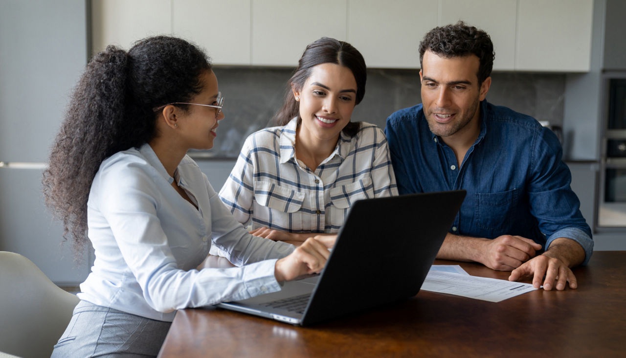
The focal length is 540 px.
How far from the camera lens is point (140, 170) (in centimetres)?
115

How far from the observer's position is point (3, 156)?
357 centimetres

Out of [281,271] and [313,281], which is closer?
[281,271]

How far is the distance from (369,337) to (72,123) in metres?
0.84

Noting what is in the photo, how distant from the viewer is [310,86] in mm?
1822

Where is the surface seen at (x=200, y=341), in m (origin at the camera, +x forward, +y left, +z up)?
(0.83, 0.17, -0.25)

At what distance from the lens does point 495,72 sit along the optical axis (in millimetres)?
4238

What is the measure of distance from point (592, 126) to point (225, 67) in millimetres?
2692

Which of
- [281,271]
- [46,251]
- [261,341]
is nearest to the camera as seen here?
[261,341]

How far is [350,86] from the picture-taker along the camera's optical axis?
5.97 feet

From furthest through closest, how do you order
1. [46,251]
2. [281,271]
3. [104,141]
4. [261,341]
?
[46,251]
[104,141]
[281,271]
[261,341]

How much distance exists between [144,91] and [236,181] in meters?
0.63

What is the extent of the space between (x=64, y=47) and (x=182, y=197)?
275cm

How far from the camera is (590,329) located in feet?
3.03

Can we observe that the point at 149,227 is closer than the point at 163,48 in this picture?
Yes

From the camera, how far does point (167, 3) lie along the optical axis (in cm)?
364

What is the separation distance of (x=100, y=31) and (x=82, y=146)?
271cm

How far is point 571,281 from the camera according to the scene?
3.94ft

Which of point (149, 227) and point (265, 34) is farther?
point (265, 34)

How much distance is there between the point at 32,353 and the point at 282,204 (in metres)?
0.85

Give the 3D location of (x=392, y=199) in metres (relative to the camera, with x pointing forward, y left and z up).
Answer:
(0.87, -0.13, -0.03)

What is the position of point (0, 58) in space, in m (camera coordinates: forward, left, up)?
(3.50, 2.01, 0.78)

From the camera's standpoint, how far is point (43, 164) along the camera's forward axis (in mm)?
3604
